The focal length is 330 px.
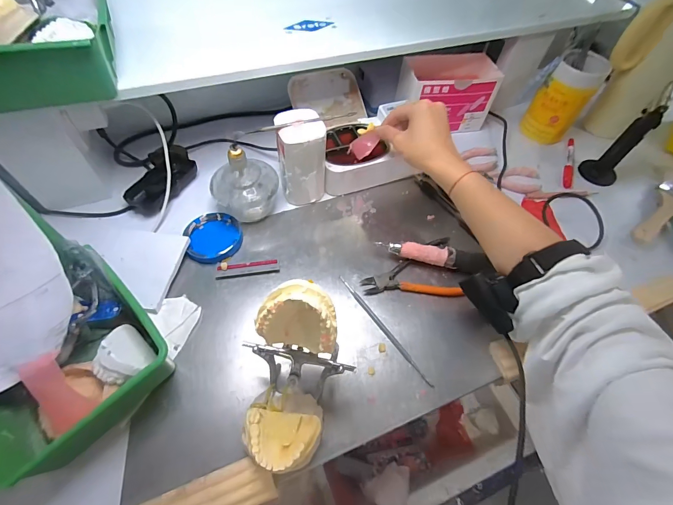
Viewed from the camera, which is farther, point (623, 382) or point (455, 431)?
point (455, 431)

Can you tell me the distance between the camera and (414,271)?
0.46 m

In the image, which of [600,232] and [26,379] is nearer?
[26,379]

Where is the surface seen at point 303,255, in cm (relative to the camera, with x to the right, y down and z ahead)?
(-4.6, 0.4, 46.2)

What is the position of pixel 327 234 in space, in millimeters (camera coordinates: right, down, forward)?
(-13, -26, 484)

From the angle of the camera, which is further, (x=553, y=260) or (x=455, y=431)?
(x=455, y=431)

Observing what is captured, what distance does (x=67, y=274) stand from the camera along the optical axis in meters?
0.35

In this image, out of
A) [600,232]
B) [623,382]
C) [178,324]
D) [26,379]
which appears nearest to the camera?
[623,382]

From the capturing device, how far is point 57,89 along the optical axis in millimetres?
338

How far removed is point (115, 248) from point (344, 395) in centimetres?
35.3

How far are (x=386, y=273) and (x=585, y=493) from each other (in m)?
0.28

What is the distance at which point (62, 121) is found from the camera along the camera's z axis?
16.36 inches

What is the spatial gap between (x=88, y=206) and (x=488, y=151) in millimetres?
651

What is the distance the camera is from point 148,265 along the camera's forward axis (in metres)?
0.43

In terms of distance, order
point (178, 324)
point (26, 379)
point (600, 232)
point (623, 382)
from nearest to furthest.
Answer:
1. point (623, 382)
2. point (26, 379)
3. point (178, 324)
4. point (600, 232)

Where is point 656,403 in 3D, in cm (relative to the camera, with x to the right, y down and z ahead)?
(22.0, 10.4, 22.7)

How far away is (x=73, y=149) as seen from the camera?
435mm

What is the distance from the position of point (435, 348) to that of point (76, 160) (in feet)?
1.74

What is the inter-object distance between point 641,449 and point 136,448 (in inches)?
16.76

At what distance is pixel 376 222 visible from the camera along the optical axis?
1.632ft

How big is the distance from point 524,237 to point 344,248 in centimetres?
22.5

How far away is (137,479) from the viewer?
318mm

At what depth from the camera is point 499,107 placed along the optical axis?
65.9 cm
